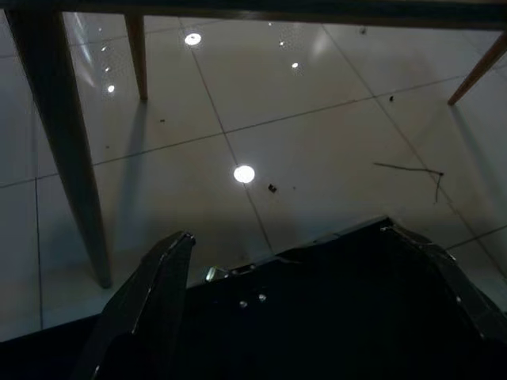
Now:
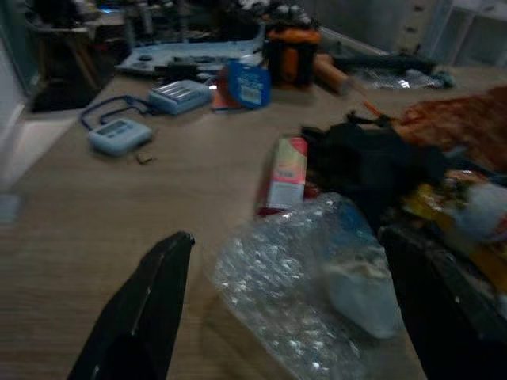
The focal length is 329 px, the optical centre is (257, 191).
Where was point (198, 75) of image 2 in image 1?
out of view
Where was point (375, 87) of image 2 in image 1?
out of view
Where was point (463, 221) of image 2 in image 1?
out of view
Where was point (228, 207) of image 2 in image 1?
out of view
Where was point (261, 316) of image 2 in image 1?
out of view
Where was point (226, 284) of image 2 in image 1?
out of view
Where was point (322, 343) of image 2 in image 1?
out of view
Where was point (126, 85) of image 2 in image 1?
out of view
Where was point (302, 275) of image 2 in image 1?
out of view
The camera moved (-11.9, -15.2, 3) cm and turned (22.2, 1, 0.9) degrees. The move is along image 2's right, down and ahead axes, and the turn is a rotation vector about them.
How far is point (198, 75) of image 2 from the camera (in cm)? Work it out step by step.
In image 1: out of view, so can't triangulate
Depth: about 54.6 cm
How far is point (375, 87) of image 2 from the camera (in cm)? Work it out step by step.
In image 1: out of view, so can't triangulate
Depth: about 59.6 cm
